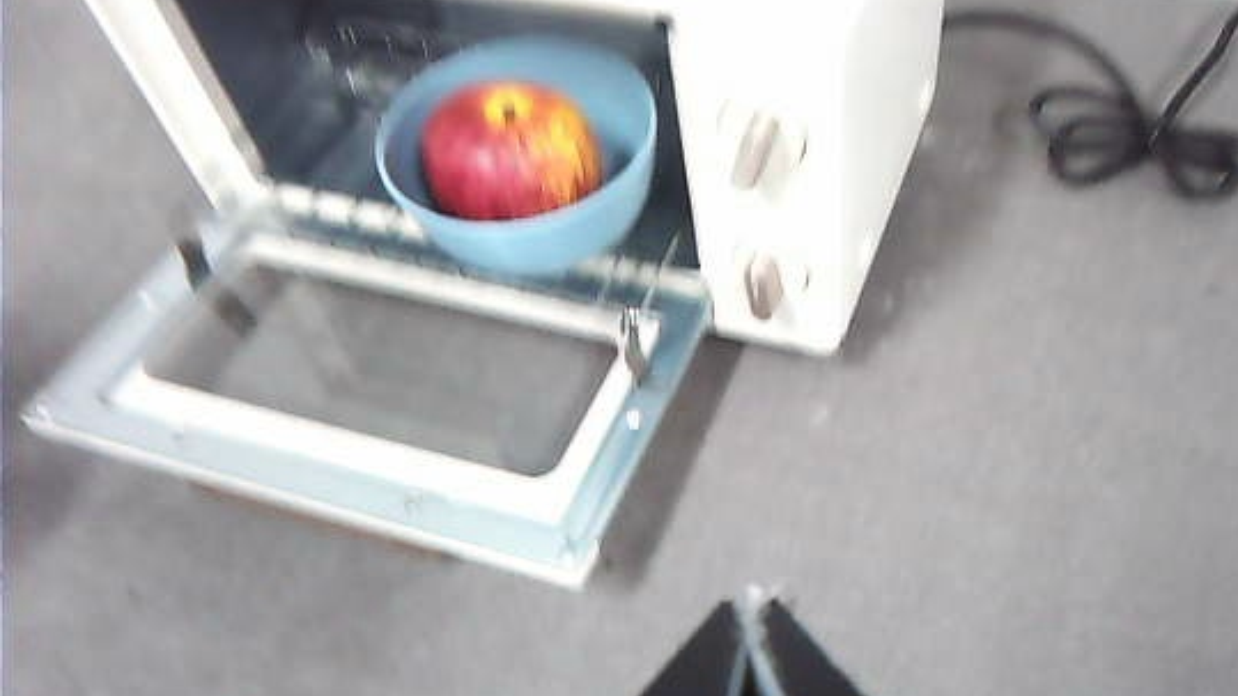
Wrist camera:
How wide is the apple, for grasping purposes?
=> approximately 7.4 cm
